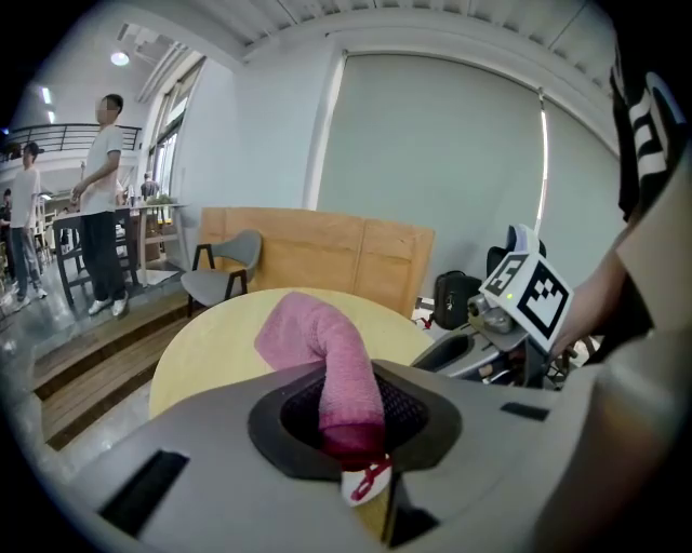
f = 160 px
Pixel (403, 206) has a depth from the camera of 105 cm.
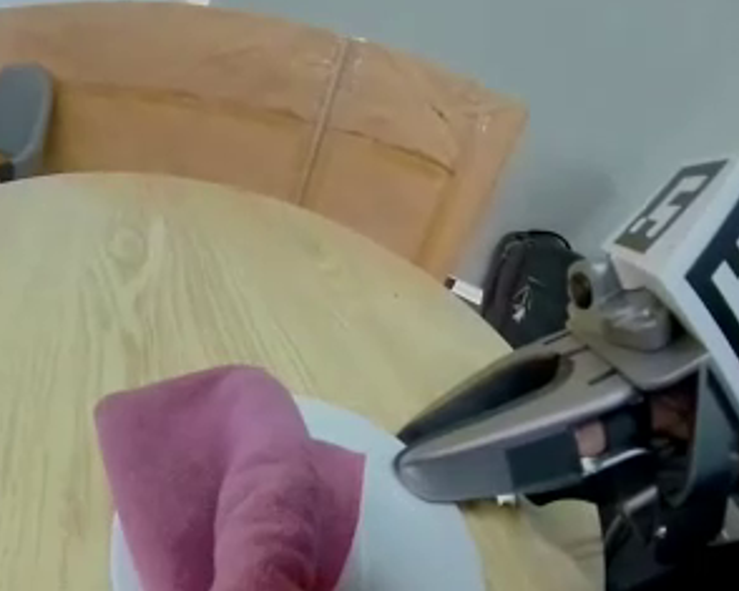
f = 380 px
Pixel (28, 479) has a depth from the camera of 9 cm.
